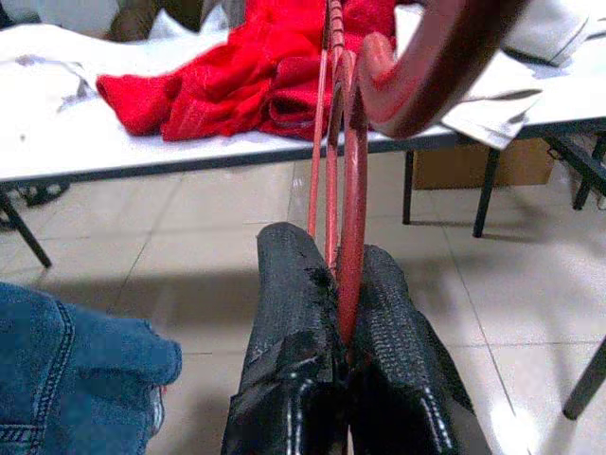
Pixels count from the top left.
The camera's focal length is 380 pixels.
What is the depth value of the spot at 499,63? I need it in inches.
around 16.0in

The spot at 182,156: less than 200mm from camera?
no

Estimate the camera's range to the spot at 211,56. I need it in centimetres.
around 43.8cm

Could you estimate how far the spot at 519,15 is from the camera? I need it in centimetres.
around 4.6cm

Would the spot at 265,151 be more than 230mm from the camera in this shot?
yes

